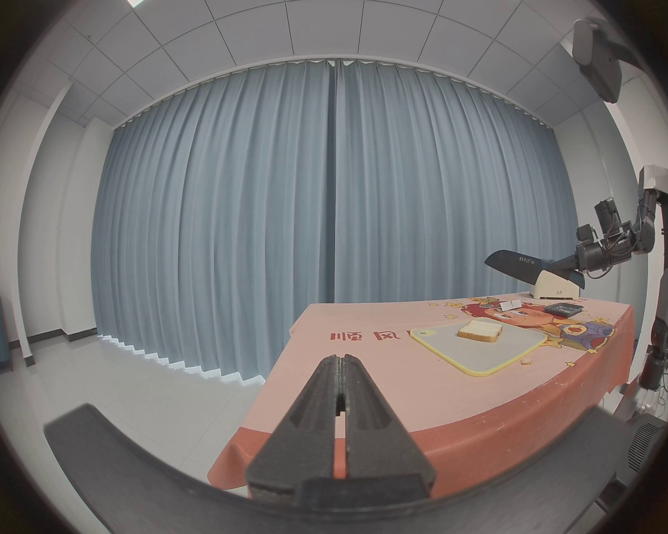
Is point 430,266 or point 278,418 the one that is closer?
point 278,418

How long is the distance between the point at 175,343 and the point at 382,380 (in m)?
1.776

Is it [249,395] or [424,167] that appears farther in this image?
[424,167]

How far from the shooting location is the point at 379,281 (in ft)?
4.004

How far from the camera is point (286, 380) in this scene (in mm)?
216

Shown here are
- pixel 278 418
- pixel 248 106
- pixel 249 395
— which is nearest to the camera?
pixel 278 418

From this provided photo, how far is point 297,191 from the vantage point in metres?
1.154

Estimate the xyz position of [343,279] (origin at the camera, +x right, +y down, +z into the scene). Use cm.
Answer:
(5.7, 8.1, 115.5)

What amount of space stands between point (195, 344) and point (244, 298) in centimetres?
63.7

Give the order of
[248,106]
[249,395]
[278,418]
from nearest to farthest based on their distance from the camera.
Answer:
[278,418] → [249,395] → [248,106]

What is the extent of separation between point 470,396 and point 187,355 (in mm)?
1784

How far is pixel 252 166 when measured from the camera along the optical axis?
116.5 centimetres

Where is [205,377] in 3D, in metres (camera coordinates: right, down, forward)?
(-1.010, 0.872, 1.131)

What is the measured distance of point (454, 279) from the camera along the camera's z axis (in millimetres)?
1203

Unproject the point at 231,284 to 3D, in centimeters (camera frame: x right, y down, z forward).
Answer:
(-71.4, 12.4, 118.7)

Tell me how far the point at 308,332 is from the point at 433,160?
4.862 feet

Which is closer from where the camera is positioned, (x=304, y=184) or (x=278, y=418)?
(x=278, y=418)

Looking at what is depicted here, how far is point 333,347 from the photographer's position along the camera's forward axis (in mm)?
316

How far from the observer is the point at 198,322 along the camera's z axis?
3.870 feet

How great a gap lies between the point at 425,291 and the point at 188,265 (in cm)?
174.2

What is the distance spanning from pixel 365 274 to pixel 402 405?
3.351 feet

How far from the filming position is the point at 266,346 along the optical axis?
1.181 meters

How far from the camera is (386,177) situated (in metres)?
1.194
